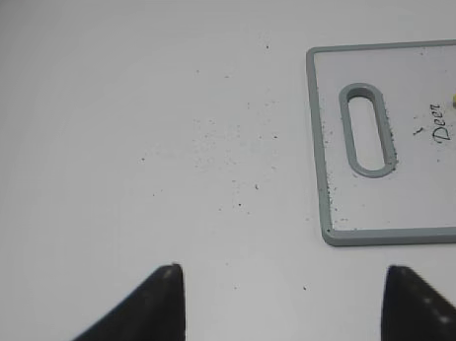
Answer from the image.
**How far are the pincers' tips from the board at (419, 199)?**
Roughly 28.9 cm.

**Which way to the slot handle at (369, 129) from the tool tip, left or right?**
Right.

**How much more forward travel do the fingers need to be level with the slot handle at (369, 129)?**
Roughly 32.2 cm.

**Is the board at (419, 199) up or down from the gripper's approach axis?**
Down.

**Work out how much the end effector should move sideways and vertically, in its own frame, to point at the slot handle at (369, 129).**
8.2 cm right, 4.3 cm down.

